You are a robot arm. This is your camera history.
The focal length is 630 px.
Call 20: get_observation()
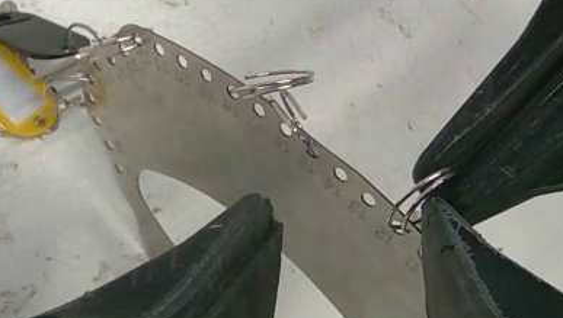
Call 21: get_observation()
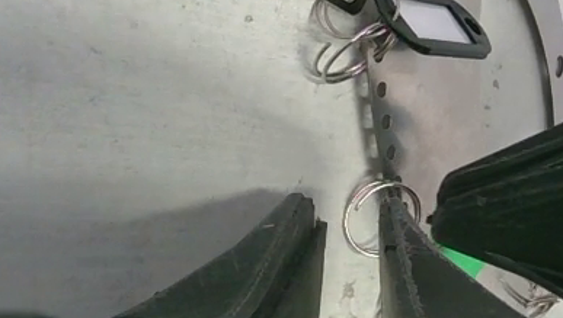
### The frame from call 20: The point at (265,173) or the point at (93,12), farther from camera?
the point at (93,12)

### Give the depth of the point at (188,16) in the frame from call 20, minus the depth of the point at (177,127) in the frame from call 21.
16.1 cm

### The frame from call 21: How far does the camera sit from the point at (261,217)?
approximately 15.8 cm

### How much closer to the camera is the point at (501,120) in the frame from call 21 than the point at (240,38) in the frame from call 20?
9.2 cm

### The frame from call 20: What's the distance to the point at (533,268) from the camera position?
approximately 41.4 cm

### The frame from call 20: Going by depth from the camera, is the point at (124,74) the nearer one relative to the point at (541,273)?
yep

